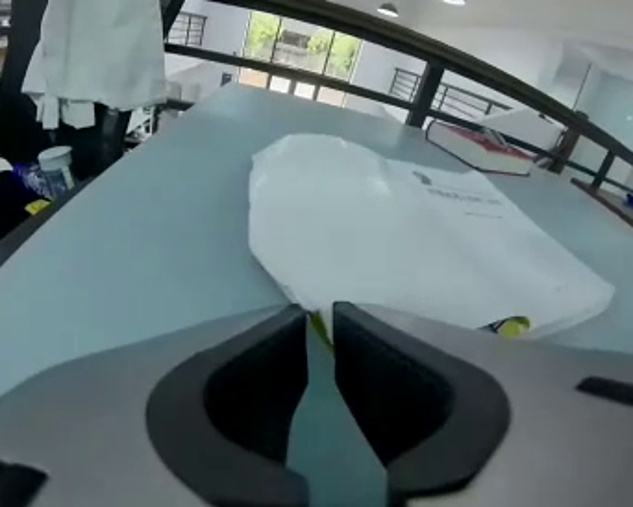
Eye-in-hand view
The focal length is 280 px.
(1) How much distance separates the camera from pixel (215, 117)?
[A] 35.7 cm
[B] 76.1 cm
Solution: A
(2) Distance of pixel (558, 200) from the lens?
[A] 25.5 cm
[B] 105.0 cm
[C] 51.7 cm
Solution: C
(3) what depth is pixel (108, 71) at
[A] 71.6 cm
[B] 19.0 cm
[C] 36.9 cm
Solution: C
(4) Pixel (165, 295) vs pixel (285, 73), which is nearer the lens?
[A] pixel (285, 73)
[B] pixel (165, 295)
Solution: B
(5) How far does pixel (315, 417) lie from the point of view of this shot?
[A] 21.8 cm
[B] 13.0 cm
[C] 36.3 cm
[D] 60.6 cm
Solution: B
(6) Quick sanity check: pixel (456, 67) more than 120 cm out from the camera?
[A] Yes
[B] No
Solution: B
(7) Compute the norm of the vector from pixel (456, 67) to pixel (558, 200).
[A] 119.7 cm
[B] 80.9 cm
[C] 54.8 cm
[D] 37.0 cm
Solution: C
